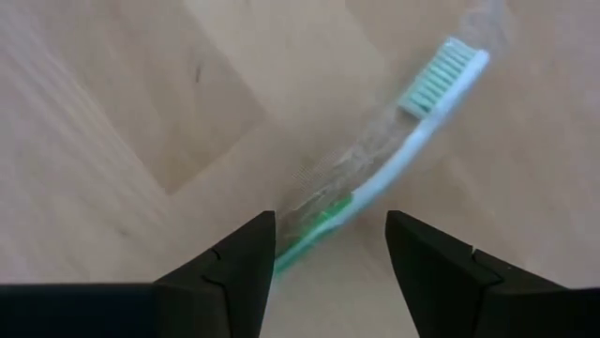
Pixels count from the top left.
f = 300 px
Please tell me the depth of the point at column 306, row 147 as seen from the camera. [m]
Looks like 0.114 m.

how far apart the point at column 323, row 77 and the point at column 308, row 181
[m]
About 0.039 m.

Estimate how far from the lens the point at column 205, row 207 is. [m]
It's roughly 0.116 m from the lens.

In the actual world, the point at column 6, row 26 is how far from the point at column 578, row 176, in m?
roughly 0.222 m

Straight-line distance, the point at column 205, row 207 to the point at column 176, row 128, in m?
Looks like 0.032 m.

